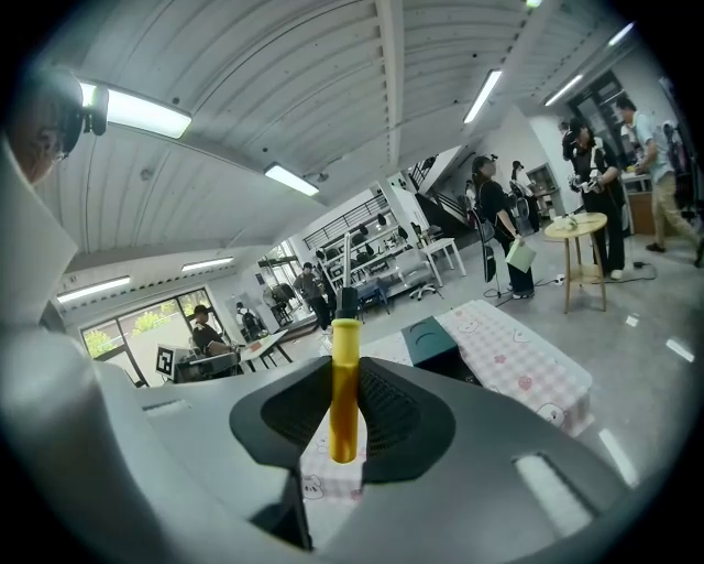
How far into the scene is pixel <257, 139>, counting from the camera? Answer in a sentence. I'd say 4.5 feet.
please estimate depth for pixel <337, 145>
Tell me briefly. Somewhere near 7.0 feet.
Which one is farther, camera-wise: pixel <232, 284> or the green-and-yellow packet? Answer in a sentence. I can't tell, because I don't see any green-and-yellow packet.
